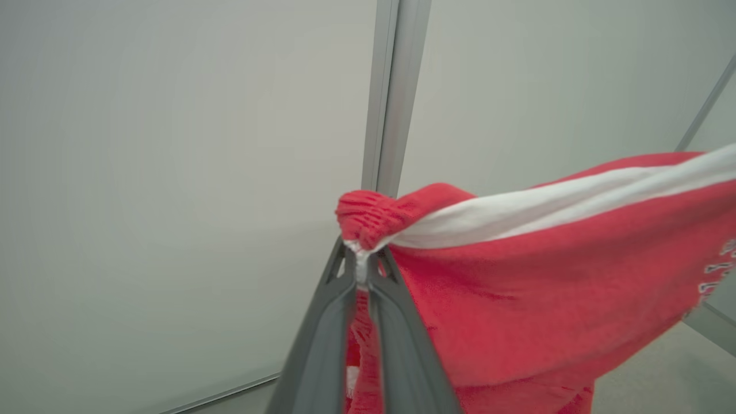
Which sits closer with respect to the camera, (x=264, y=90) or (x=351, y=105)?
(x=264, y=90)

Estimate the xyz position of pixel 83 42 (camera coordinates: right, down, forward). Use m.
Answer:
(-0.245, -0.152, 0.225)

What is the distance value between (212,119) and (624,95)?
856 mm

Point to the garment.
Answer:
(517, 287)

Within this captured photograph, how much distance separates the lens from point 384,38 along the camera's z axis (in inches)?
13.90

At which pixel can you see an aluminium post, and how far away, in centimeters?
(397,86), 39.5 centimeters

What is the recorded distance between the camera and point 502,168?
613mm

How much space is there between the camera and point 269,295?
47.8cm

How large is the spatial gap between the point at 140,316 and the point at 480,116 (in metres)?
0.62

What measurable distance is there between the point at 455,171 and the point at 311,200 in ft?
0.94

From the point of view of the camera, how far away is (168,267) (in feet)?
1.20

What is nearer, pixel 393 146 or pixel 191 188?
pixel 191 188

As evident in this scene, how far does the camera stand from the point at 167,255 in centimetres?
35.6

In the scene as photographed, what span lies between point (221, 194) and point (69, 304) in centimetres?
22.7

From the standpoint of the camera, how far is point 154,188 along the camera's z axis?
1.024 feet

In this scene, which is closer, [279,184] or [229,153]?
[229,153]

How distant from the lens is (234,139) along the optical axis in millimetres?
328

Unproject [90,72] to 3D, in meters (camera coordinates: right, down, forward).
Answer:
(-0.248, -0.131, 0.238)

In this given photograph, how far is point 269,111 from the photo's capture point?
331mm
